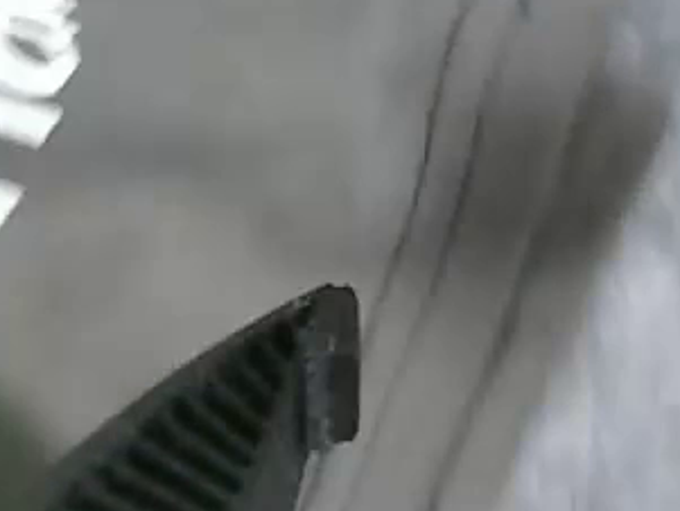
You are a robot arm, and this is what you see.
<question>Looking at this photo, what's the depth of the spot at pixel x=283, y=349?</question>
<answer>11.5 cm</answer>
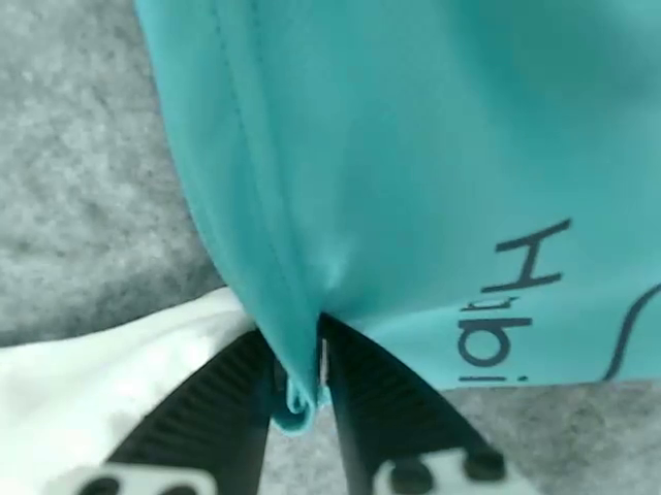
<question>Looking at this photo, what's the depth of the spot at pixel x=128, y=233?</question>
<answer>10.2 cm</answer>
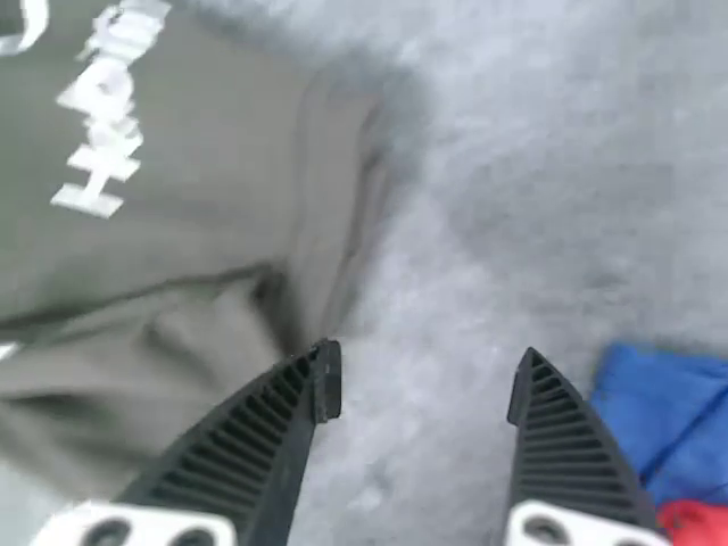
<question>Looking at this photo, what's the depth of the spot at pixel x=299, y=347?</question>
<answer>19.5 cm</answer>
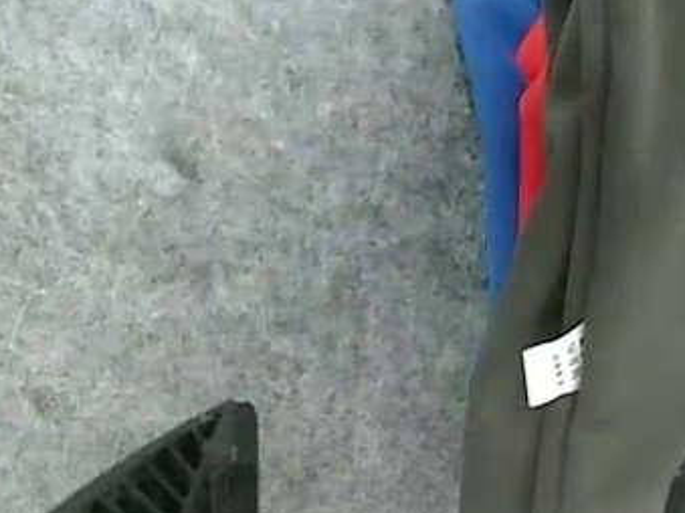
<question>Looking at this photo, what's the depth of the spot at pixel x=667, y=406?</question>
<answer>18.9 cm</answer>
